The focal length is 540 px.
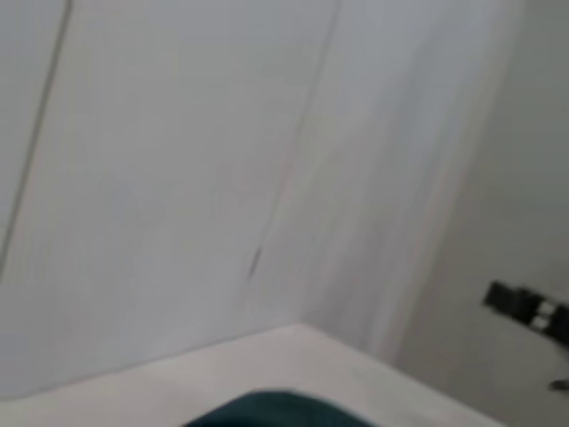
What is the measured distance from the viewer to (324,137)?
76.4 cm

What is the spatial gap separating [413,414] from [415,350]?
96.7 centimetres

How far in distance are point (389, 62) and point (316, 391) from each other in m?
0.51

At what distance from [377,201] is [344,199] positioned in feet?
0.51

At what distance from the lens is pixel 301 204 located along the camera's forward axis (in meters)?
0.78

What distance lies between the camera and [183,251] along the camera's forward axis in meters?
0.59

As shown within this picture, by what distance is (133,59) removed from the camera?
0.44 m

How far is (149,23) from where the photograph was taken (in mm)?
445

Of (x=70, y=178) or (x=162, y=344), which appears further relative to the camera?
(x=162, y=344)

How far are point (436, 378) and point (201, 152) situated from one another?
1.31m

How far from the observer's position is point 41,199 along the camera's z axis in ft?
1.36

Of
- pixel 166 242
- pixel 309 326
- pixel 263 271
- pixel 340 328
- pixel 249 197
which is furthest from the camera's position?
pixel 340 328

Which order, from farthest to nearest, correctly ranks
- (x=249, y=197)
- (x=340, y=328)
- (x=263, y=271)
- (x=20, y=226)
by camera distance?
(x=340, y=328), (x=263, y=271), (x=249, y=197), (x=20, y=226)

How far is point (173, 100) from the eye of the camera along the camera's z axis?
49.4 centimetres

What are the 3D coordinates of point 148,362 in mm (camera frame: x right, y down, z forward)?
(-145, 164, 610)

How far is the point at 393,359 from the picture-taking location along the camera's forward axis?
163.3 cm

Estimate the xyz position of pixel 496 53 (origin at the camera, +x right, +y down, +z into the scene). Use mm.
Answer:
(552, -412, 1388)

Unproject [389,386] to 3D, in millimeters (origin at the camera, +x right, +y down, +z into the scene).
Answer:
(161, 248, 791)

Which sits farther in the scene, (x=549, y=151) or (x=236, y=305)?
(x=549, y=151)

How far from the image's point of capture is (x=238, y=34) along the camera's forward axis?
21.25 inches

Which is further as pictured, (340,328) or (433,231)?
(433,231)

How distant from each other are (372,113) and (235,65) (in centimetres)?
37.9

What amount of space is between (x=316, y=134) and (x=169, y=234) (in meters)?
0.28
